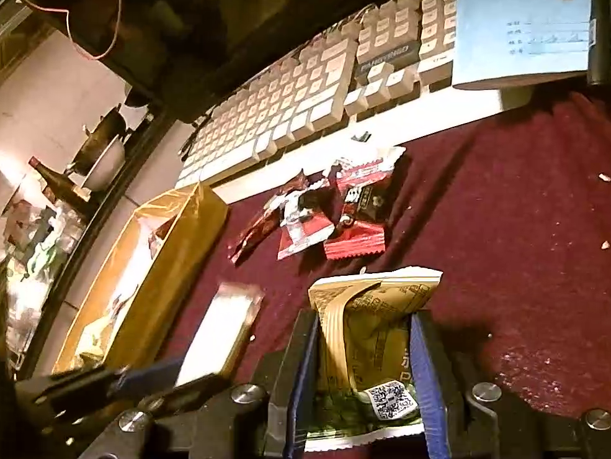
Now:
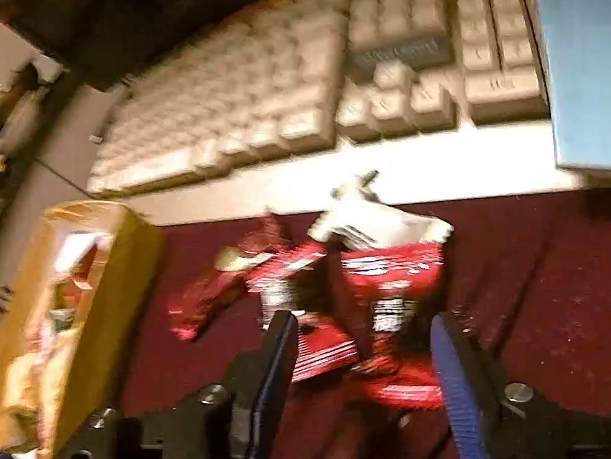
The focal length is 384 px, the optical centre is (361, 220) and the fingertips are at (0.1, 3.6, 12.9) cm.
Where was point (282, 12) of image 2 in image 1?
[318, 47]
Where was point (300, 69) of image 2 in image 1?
[325, 79]
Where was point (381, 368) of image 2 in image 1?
[343, 224]
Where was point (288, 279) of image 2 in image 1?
[300, 193]
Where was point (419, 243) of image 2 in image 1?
[383, 159]
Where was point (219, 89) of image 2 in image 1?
[274, 102]
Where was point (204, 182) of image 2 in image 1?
[261, 166]
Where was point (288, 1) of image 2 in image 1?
[322, 39]
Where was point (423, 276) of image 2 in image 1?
[383, 176]
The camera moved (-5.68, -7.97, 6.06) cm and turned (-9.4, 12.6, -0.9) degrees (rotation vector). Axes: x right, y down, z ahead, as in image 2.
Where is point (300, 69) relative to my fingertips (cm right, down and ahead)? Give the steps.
Same point in image 1: (325, 79)
Lens distortion: small
With the camera's turn undone = (325, 79) rotated by (9.4, -12.6, 0.9) degrees = (233, -9)
Parallax in y = -9 − 69 = -78 px
Pixels from centre = -9 − 220 = -229 px
Depth = (focal length × move down − pixels from centre × move ahead) / parallax = (384 × (-7.97) − (-229) × 6.06) / (-78) = (-3060.48 − (-1387.74)) / (-78) = -1672.74 / (-78) = 21.4 cm
Right of the camera ≈ -3.6 cm
Down from the camera ≈ -9.0 cm
Offset = (right, down, depth) − fingertips = (-3.6, -9.0, 21.4) − (0.1, 3.6, 12.9) = (-3.7, -12.6, 8.5) cm
Between the fingers? no
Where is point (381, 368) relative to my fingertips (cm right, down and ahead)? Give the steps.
Same point in image 1: (343, 224)
Lens distortion: small
With the camera's turn undone = (343, 224) rotated by (9.4, -12.6, 0.9) degrees = (256, 158)
Parallax in y = 158 − 368 = -210 px
Pixels from centre = 158 − 220 = -62 px
Depth = (focal length × move down − pixels from centre × move ahead) / parallax = (384 × (-7.97) − (-62) × 6.06) / (-210) = (-3060.48 − (-375.72)) / (-210) = -2684.76 / (-210) = 12.8 cm
Right of the camera ≈ 0.7 cm
Down from the camera ≈ 5.2 cm
Offset = (right, down, depth) − fingertips = (0.7, 5.2, 12.8) − (0.1, 3.6, 12.9) = (0.6, 1.6, -0.1) cm
Between the fingers? maybe
